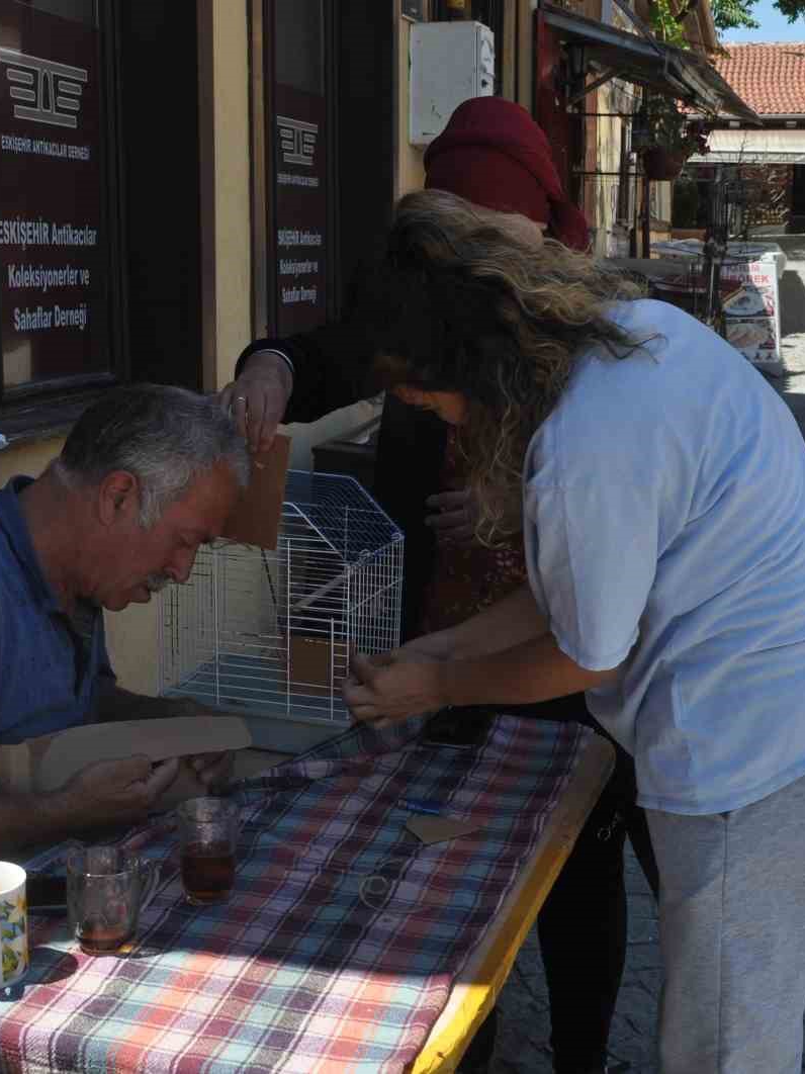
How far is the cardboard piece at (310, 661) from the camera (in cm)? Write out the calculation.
Edges: (310, 637), (310, 694)
Real size ≈ 12.2 cm
Size in the image = 694 - 637 = 57 px
Focal length ≈ 1540 px
Depth = focal length · real size / size in the image = 1540 · 12.2 / 57 = 329.6 cm
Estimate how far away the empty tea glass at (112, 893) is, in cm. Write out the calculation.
Edges: (112, 845), (112, 954)
Real size ≈ 13.1 cm
Size in the image = 954 - 845 = 109 px
Depth = focal length · real size / size in the image = 1540 · 13.1 / 109 = 185.1 cm
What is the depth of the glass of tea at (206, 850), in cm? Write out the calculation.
Edges: (206, 795), (206, 904)
Real size ≈ 14.1 cm
Size in the image = 904 - 795 = 109 px
Depth = focal length · real size / size in the image = 1540 · 14.1 / 109 = 199.2 cm
